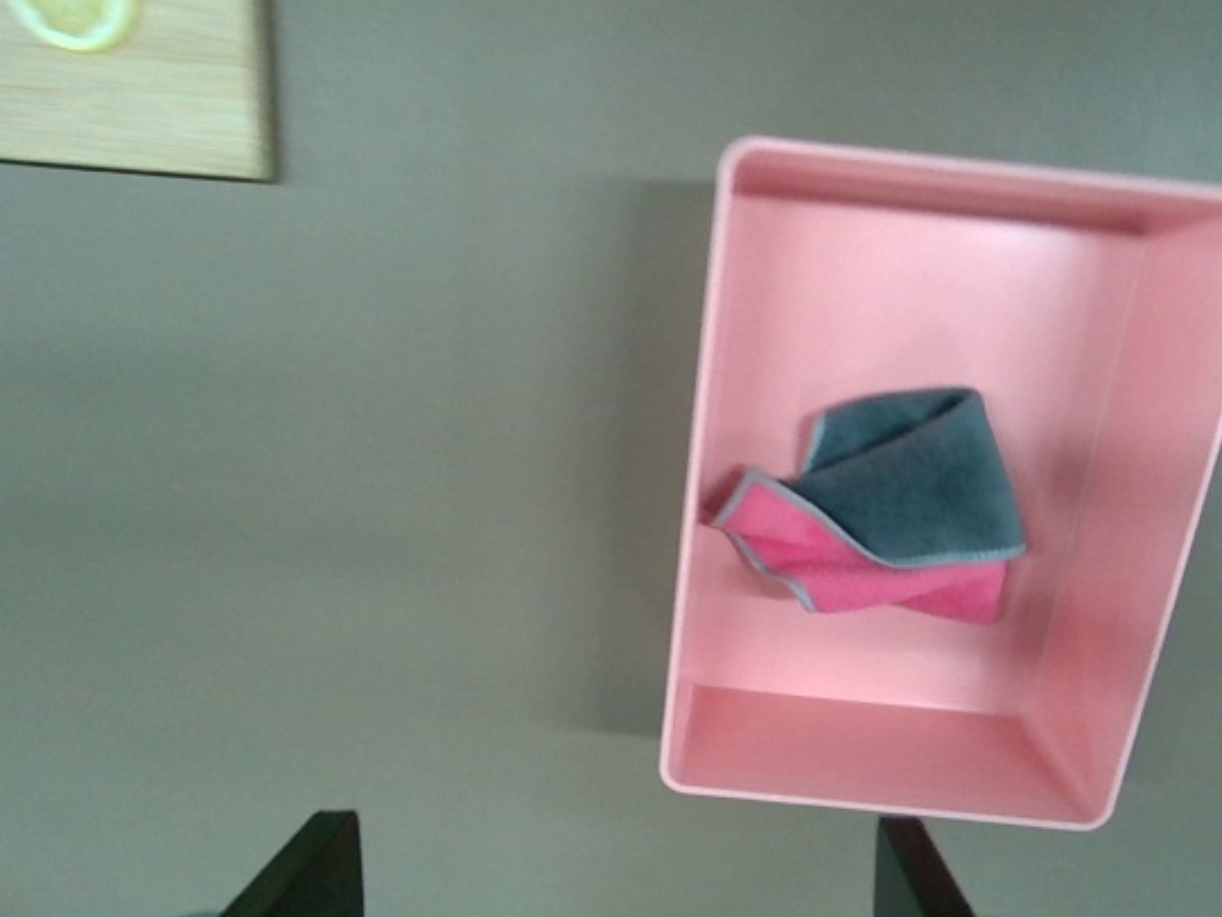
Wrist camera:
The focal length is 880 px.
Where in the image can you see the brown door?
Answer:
This photo doesn't show any brown door.
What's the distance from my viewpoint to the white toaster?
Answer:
I don't see the white toaster anywhere in the frame.
Point to the cloth, then give the depth in centimeters.
Answer:
(895,504), 49.3 cm
